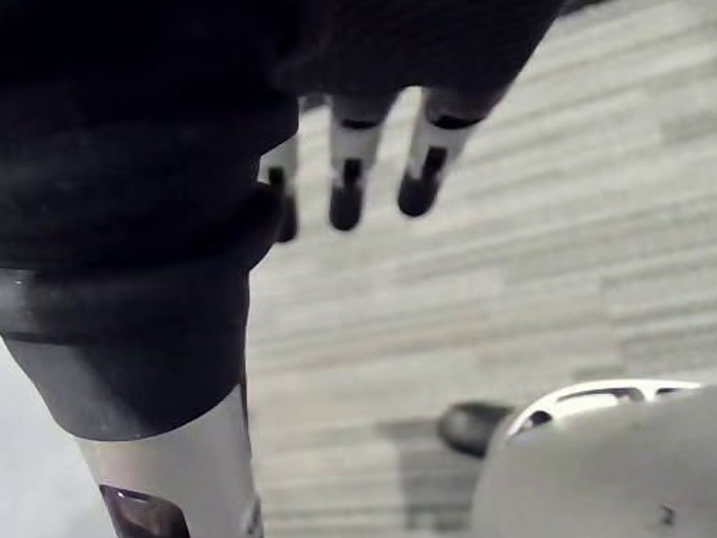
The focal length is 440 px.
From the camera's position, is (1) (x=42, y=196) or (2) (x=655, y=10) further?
(2) (x=655, y=10)

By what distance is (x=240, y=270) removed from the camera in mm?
60

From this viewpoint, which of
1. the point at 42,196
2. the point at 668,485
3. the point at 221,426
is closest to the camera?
the point at 42,196

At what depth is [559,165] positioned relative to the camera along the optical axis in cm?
64.6

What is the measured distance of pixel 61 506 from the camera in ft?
1.27

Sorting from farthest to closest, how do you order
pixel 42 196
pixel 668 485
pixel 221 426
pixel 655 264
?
pixel 655 264, pixel 668 485, pixel 221 426, pixel 42 196

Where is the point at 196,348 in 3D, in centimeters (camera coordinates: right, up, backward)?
(-2.2, -1.1, -5.8)

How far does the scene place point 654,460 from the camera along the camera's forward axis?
0.16 metres

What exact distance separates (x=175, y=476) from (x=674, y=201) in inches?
27.03

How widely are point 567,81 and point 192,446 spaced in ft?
2.50

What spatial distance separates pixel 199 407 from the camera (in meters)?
0.06

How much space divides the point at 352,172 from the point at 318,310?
1.688ft

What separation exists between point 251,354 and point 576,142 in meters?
0.56

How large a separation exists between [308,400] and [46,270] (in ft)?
2.00

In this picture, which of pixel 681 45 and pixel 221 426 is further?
pixel 681 45

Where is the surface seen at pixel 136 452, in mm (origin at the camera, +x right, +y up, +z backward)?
(-32, -26, -58)

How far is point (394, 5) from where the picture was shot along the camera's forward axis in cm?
7.0

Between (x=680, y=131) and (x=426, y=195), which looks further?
(x=680, y=131)

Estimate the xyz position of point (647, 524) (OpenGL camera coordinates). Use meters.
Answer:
(0.088, -0.078, -0.141)

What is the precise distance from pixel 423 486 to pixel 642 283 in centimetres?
36.5

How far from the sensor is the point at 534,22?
0.268 feet

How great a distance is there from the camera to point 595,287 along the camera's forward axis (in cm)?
58.3

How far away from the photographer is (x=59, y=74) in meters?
0.04
